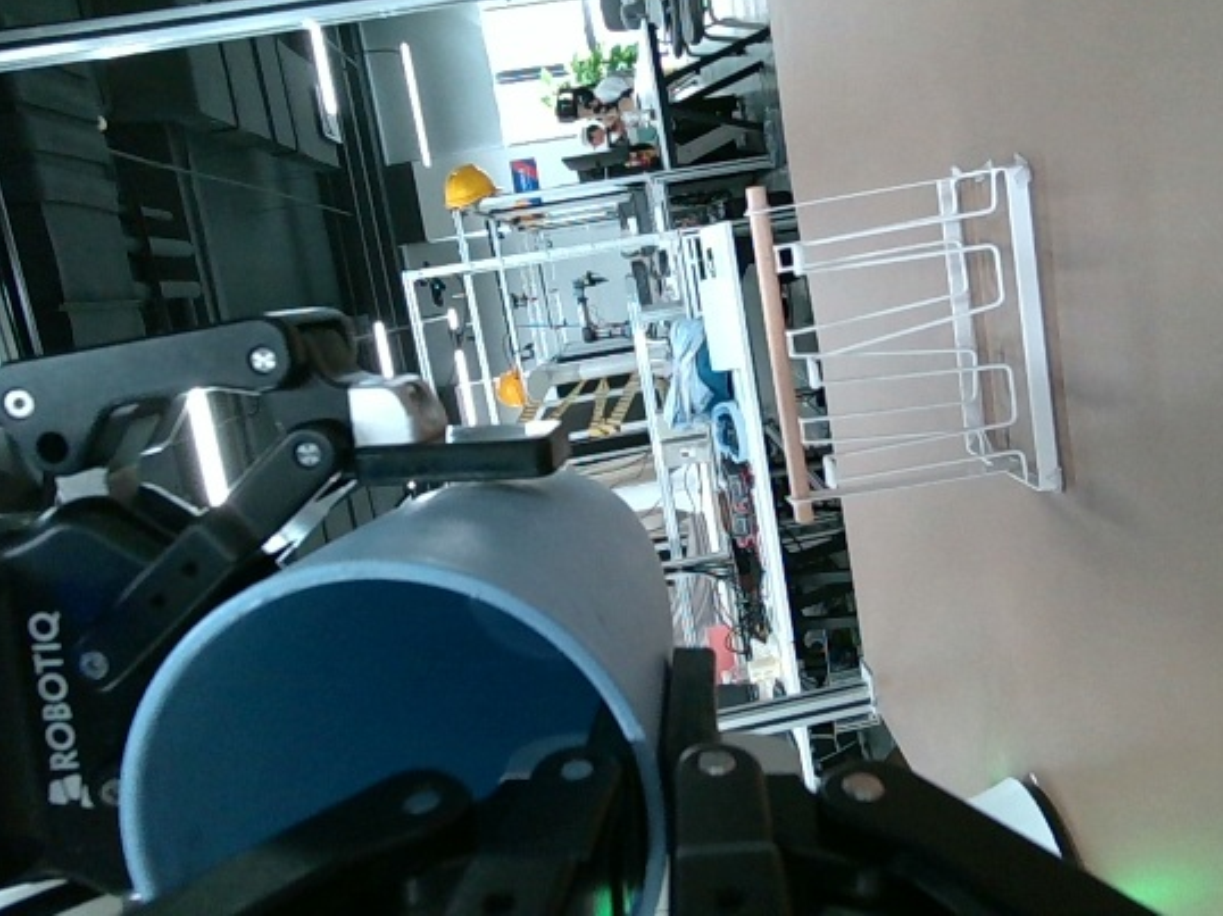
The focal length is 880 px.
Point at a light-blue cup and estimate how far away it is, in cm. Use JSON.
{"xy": [458, 637], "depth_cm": 20.8}
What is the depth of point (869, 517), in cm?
127.4
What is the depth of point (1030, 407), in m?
0.627
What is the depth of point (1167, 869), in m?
0.566
